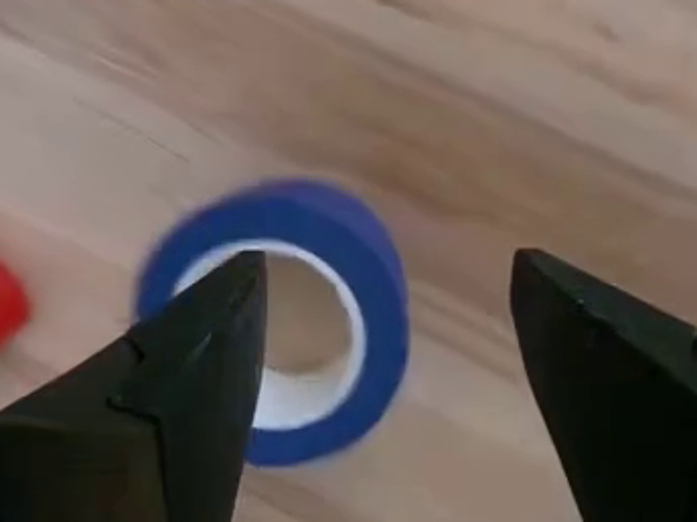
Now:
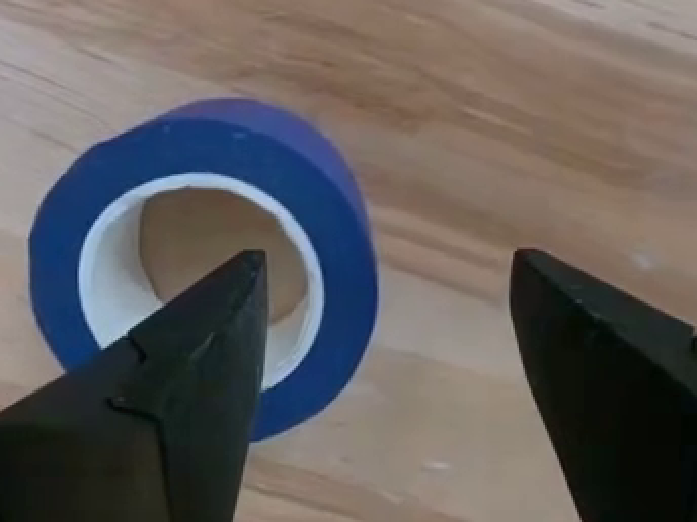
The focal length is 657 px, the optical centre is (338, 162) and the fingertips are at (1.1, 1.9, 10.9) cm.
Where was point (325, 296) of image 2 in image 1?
[365, 352]
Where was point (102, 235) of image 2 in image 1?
[194, 279]
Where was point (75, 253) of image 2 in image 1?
[168, 293]
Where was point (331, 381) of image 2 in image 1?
[361, 421]
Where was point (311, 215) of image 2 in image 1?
[361, 285]
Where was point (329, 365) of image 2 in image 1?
[360, 408]
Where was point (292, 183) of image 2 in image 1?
[350, 257]
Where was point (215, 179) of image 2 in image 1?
[287, 246]
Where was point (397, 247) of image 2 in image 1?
[428, 317]
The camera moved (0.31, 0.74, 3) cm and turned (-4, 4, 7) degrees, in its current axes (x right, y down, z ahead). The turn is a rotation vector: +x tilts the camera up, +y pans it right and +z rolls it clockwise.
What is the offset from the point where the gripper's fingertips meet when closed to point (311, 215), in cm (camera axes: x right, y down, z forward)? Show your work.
Same point in image 1: (361, 285)
Lens distortion: small
Without the rotation = (361, 285) rotated by (4, -4, -7) degrees = (327, 237)
Shift in y = 237 - 215 = 22 px
Pixels from centre = 237 - 162 = 75 px
Depth = (focal length × move down - pixels from centre × move ahead) / shift = (657 × 0.74 - 75 × 3) / 22 = (486.18 - 225) / 22 = 261.18 / 22 = 11.9 cm
Right of the camera = (x - centre x) × depth / focal length = (311 - 338) × 11.9 / 657 = -0.5 cm
Down from the camera = (y - centre y) × depth / focal length = (215 - 162) × 11.9 / 657 = 1.0 cm
Offset = (right, down, depth) - fingertips = (-0.5, 1.0, 11.9) - (1.1, 1.9, 10.9) = (-1.6, -0.9, 1.0) cm
Is that point where the fingertips would close? maybe
